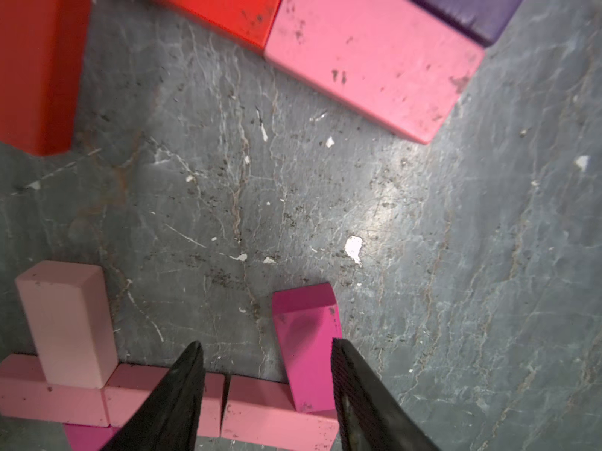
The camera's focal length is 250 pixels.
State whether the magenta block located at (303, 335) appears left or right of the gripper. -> right
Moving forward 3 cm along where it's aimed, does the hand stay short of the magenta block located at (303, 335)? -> no
